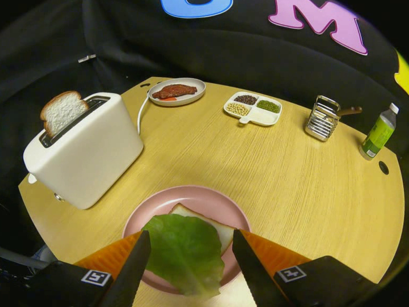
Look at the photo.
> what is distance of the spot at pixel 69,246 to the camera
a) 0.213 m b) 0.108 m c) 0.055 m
a
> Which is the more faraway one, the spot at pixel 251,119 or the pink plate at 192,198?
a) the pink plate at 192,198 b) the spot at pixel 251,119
b
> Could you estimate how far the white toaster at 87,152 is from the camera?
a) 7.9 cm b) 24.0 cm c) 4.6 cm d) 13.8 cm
b
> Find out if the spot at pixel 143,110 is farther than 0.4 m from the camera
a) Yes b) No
a
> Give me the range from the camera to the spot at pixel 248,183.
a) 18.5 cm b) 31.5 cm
b
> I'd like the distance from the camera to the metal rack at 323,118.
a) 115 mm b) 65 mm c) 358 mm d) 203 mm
c
